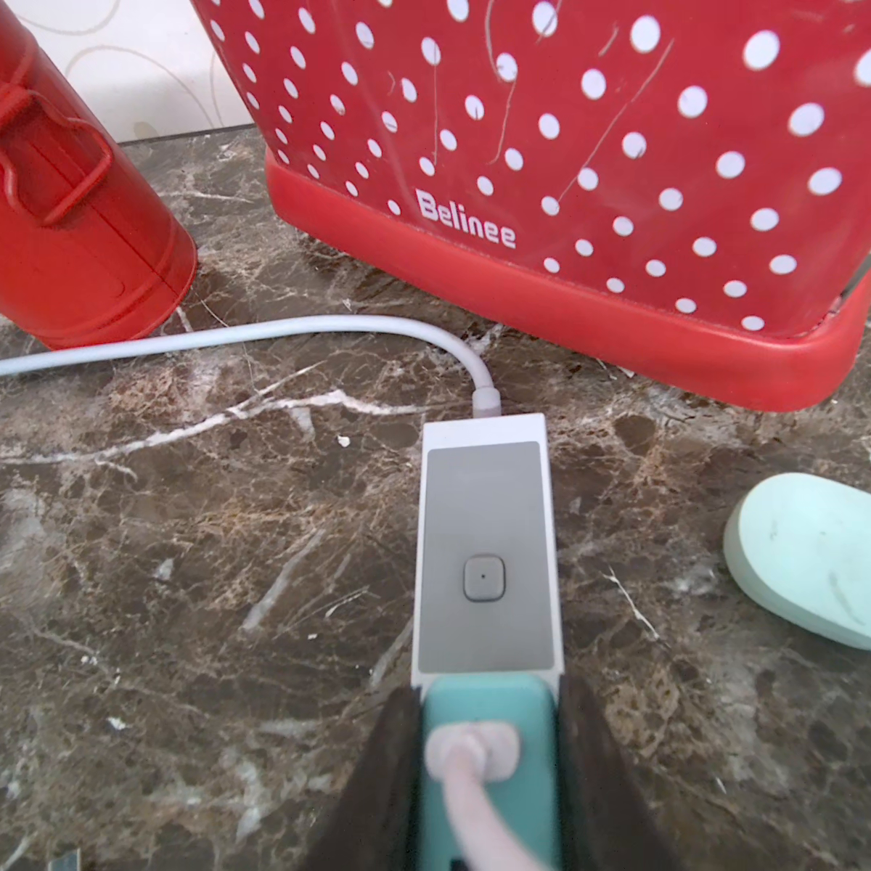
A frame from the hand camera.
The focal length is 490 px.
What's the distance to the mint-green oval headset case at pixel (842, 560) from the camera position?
The mint-green oval headset case sits 14.0 centimeters from the camera.
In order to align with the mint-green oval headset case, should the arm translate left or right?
Horizontally, the mint-green oval headset case is offset from the gripper to the right.
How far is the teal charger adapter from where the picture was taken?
The camera is separated from the teal charger adapter by 7.9 centimeters.
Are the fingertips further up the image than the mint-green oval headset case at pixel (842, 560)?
No.
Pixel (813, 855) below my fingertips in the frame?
Yes.
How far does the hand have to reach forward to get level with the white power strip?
The along-axis distance from the fingertips to the white power strip works out to 6.2 centimeters.
